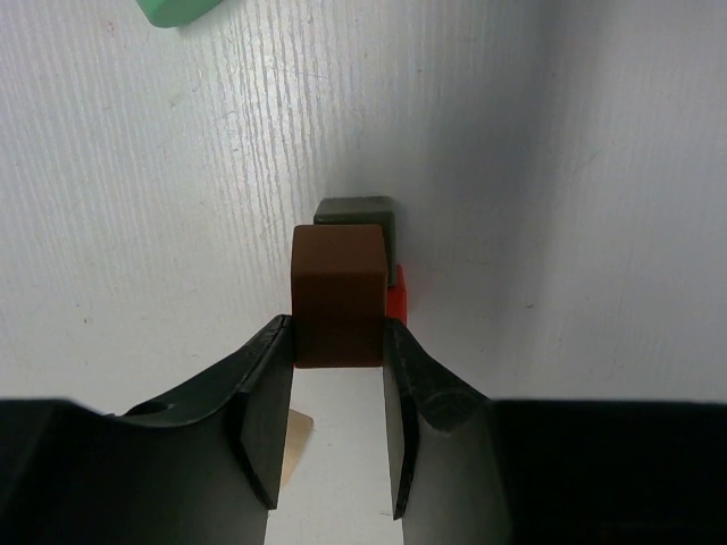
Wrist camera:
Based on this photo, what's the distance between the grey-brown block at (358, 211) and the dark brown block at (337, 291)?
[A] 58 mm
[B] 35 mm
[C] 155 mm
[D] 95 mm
[B]
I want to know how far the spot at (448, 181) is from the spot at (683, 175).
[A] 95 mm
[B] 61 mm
[A]
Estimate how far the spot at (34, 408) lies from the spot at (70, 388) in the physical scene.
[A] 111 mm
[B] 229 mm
[B]
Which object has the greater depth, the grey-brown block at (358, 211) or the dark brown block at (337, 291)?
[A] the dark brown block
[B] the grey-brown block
[B]
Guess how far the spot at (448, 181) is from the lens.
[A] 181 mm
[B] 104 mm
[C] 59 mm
[A]
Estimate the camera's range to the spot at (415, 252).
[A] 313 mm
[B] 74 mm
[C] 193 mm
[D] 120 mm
[C]
